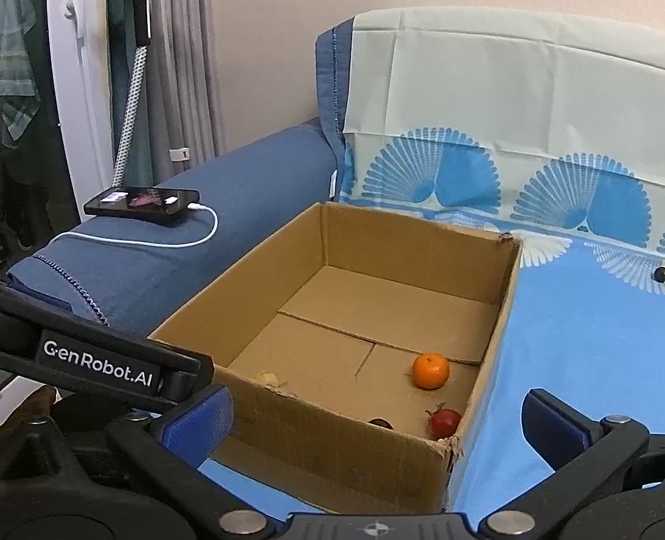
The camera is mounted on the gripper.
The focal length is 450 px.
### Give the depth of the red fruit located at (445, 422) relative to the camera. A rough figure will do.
39 centimeters

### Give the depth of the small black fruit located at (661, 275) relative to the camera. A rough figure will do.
63 centimeters

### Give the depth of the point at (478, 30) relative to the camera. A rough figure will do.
74 centimeters

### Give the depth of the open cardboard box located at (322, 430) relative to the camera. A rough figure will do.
32 centimeters

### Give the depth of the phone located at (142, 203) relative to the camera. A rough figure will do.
56 centimeters

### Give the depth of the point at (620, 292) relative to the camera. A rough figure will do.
62 centimeters

